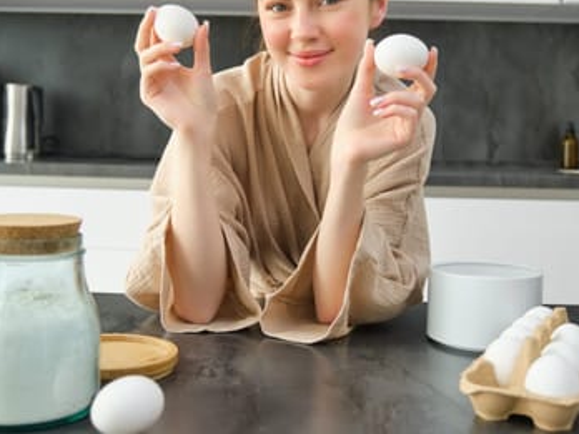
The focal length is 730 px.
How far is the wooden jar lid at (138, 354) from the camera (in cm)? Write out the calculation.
Edges: (98, 357), (178, 356)
Actual span ~ 8.2 cm
Span in the image = sqrt((178 - 98)**2 + (357 - 356)**2) = 80 px
Distance = focal length * actual span / span in the image = 730 * 8.2 / 80 = 74.8 cm
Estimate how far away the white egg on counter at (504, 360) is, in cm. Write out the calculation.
Edges: (516, 336), (498, 383)
Actual span ~ 4.6 cm
Span in the image = sqrt((516 - 498)**2 + (383 - 336)**2) = 50 px
Distance = focal length * actual span / span in the image = 730 * 4.6 / 50 = 67.2 cm
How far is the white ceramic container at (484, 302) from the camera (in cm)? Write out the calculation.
Edges: (427, 302), (543, 302)
Actual span ~ 13.4 cm
Span in the image = 543 - 427 = 116 px
Distance = focal length * actual span / span in the image = 730 * 13.4 / 116 = 84.3 cm
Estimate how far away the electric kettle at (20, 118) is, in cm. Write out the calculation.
Edges: (23, 83), (21, 162)
Actual span ~ 30.2 cm
Span in the image = sqrt((23 - 21)**2 + (162 - 83)**2) = 79 px
Distance = focal length * actual span / span in the image = 730 * 30.2 / 79 = 279.1 cm
